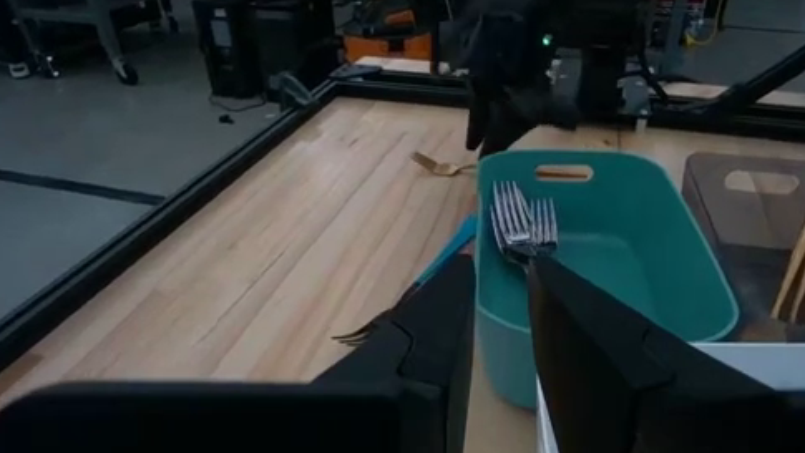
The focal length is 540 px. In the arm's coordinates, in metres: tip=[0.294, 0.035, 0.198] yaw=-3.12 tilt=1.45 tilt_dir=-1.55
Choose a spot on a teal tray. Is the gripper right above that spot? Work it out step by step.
Teal tray: at (634, 246)
Going straight down, the gripper lands: below the picture
Error right in the picture ≈ 0.139 m
Error up in the picture ≈ 0.297 m
Picture right, in the arm's axes = (cos(yaw), sin(yaw)) = (cos(-3.12), sin(-3.12)) = (-1.000, -0.022)
Picture up, in the arm's axes = (-sin(yaw), cos(yaw)) = (0.022, -1.000)
Move = error right × picture right + error up × picture up = 0.139 × (-1.000, -0.022) + 0.297 × (0.022, -1.000) = (-0.132, -0.300) m
Goal = tip + move = (0.294, 0.035) + (-0.132, -0.300) = (0.162, -0.265) m
Distance to move = √((-0.132)² + (-0.300)²) = 0.328 m
Lined up (within 0.02 m)? 0.328 ≥ 0.02, so no
